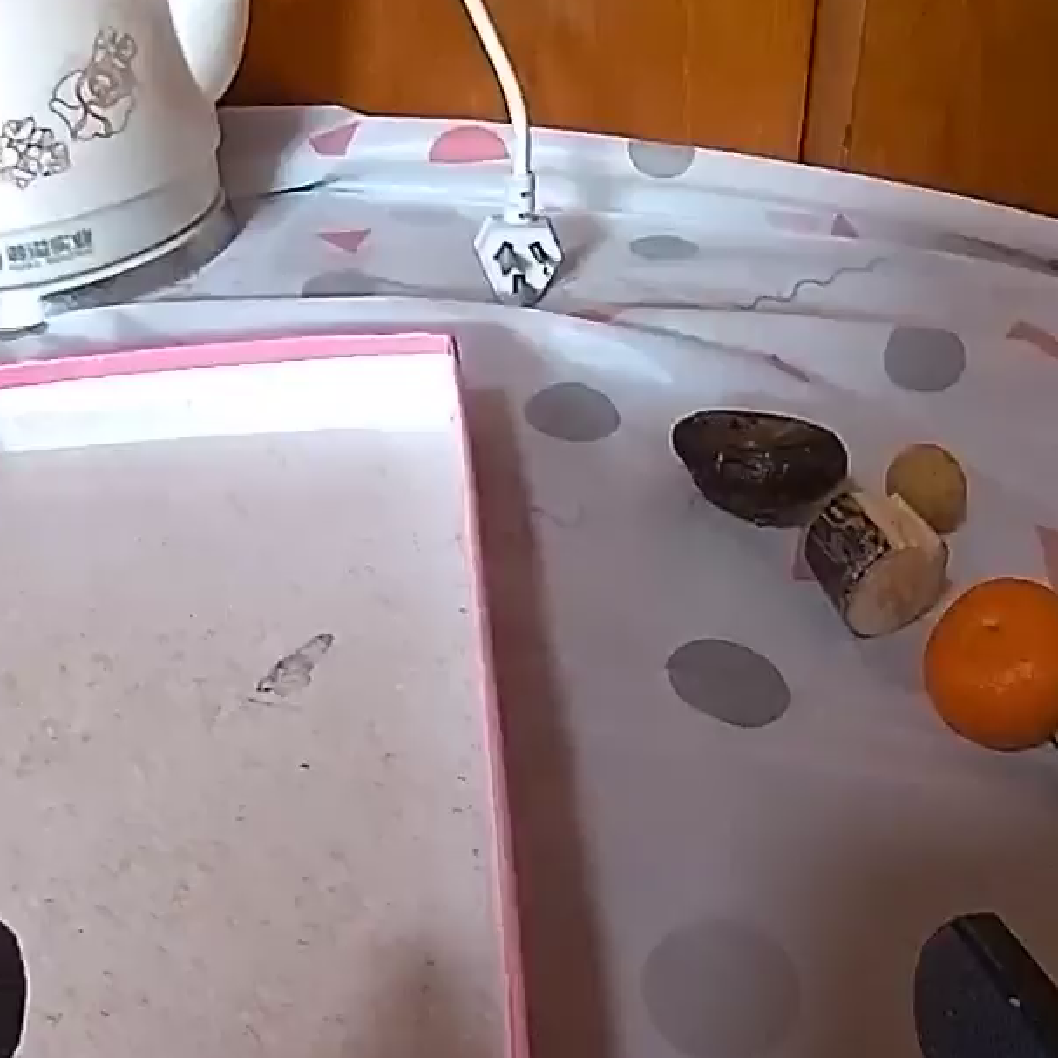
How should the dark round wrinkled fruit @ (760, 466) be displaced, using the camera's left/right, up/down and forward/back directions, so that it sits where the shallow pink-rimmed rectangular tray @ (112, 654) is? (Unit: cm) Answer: left: 16.7 centimetres, down: 5.0 centimetres, back: 2.5 centimetres
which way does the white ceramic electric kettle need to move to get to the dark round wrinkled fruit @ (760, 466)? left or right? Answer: right
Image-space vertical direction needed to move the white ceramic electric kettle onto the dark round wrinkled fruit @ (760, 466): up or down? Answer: down
